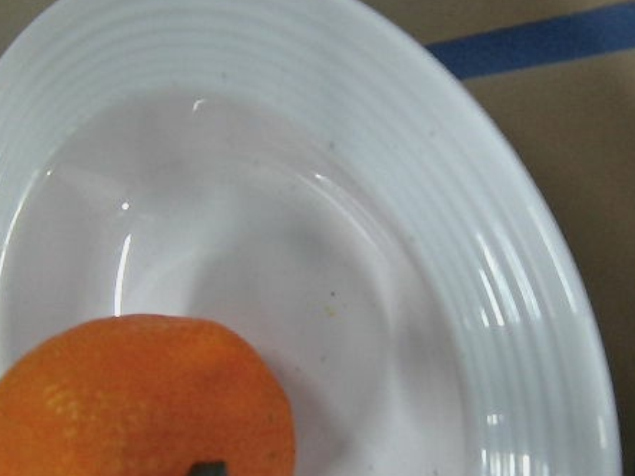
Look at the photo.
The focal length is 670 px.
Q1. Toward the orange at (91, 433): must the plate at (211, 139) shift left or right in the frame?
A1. left

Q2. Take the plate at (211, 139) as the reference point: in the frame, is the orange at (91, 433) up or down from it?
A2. down

